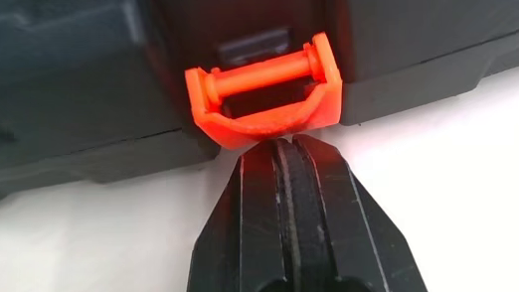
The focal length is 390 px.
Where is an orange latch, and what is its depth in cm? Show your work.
Pixel: (209, 87)
Edges: (193, 115), (339, 75)
Size in pixels = √((339 - 193)² + (115 - 75)²) = 151 px
Actual size ≈ 2.7 cm
Depth = focal length × actual size / size in pixels = 390 × 2.7 / 151 = 7.0 cm
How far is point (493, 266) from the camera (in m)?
0.09
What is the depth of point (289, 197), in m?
0.07
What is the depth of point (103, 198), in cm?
12.1
